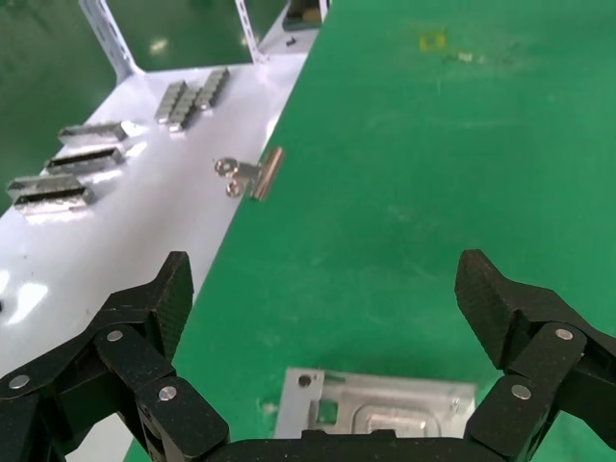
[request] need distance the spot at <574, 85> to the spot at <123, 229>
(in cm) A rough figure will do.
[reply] about 54 cm
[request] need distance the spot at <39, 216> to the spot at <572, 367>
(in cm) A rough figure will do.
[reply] about 69 cm
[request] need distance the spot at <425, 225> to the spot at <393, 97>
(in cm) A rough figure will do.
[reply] about 18 cm
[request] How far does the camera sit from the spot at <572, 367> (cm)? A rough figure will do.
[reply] about 10 cm
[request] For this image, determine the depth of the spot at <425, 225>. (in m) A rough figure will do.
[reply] about 0.34 m
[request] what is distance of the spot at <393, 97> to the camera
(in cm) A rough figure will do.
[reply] about 46 cm
